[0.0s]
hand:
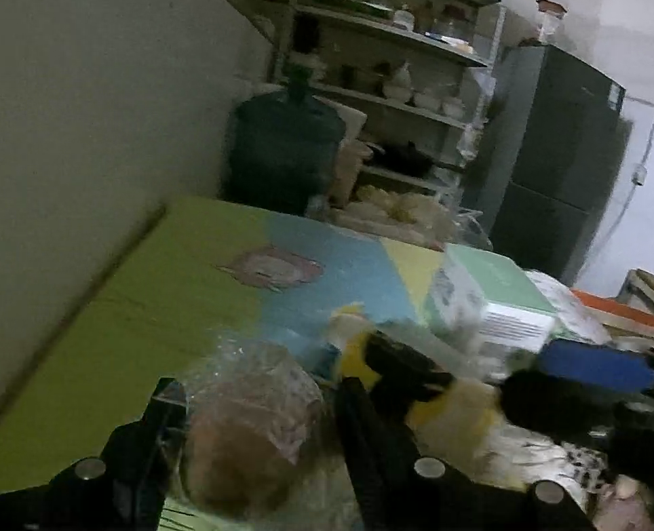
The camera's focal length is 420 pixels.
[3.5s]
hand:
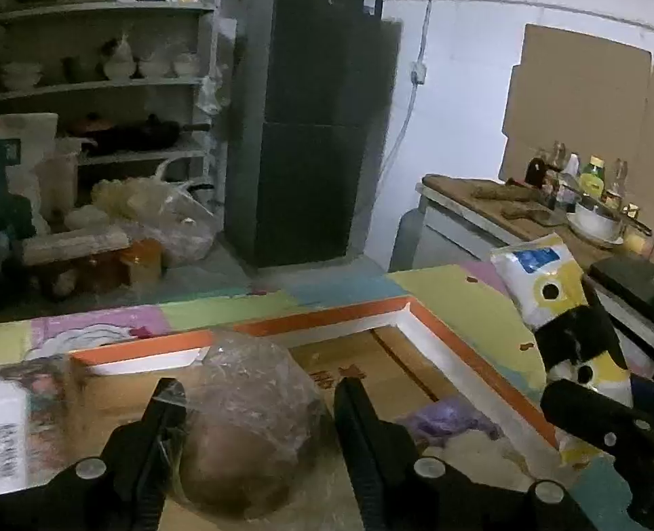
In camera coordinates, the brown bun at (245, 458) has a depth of 0.087 m.
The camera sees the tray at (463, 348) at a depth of 0.334 m.
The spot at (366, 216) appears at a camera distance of 2.387 m.
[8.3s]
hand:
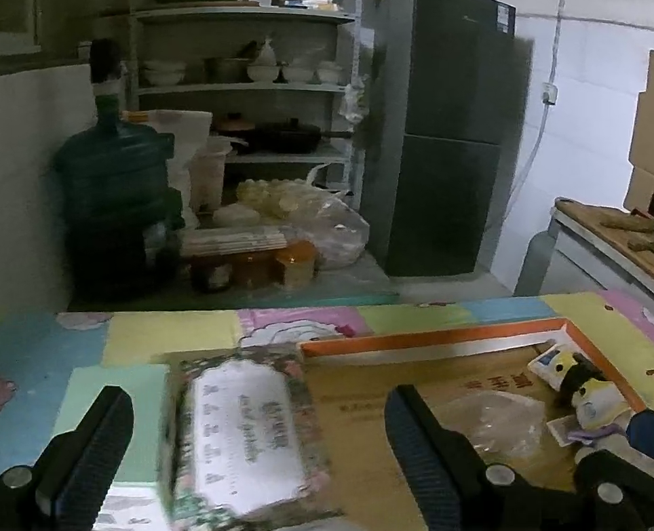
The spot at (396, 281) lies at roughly 2.134 m from the camera.
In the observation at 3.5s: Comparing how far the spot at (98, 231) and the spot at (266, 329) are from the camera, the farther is the spot at (98, 231).
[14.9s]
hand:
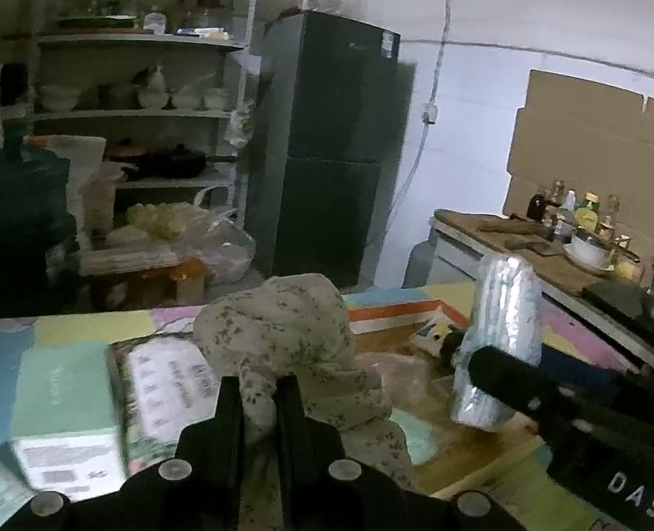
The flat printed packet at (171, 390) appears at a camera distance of 0.244 m.
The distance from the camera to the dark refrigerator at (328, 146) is 1.997 m.
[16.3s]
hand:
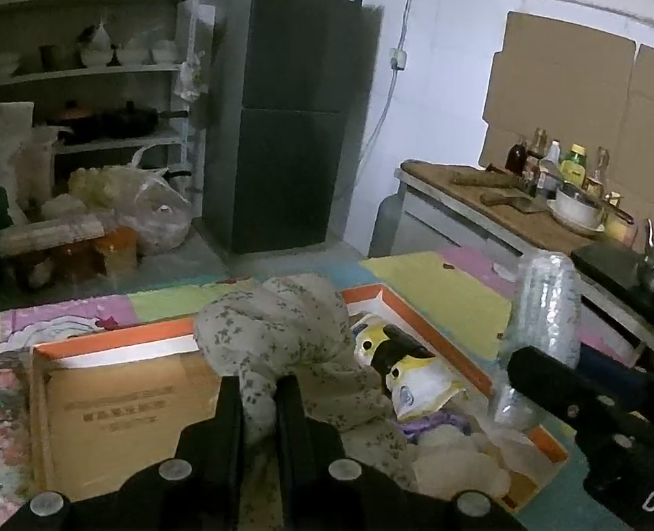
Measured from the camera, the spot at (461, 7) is 1.479 m away.
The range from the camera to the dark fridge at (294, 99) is 1.806 m.
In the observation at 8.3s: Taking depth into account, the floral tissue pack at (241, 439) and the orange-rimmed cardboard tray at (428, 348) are 0.206 m apart.
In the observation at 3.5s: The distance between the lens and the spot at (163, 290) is 0.896 m.
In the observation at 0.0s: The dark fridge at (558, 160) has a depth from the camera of 1.815 m.
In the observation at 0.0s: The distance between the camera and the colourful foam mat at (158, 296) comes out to 0.273 m.
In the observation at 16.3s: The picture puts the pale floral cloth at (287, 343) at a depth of 0.121 m.
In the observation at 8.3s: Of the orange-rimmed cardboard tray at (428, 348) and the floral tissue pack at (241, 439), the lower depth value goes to the floral tissue pack.
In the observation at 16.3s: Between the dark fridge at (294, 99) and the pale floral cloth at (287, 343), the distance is 1.863 m.
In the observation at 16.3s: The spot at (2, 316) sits 0.284 m from the camera.
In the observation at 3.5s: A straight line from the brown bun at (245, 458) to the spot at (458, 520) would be 0.050 m long.
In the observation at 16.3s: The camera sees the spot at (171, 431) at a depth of 0.233 m.
